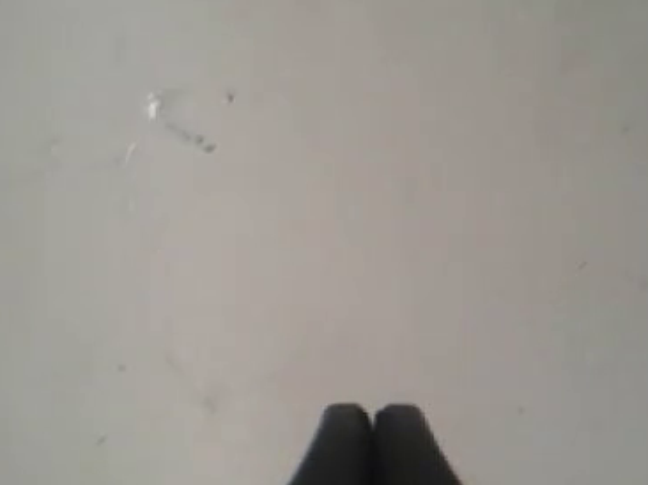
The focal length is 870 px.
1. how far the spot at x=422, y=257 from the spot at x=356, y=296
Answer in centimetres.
2.2 cm
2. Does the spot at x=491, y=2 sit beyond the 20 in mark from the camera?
no
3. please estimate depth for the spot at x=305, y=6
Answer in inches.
8.9 in
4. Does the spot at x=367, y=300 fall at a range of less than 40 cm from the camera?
yes
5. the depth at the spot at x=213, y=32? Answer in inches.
9.0 in
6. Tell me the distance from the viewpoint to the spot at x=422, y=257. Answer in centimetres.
24.0 cm
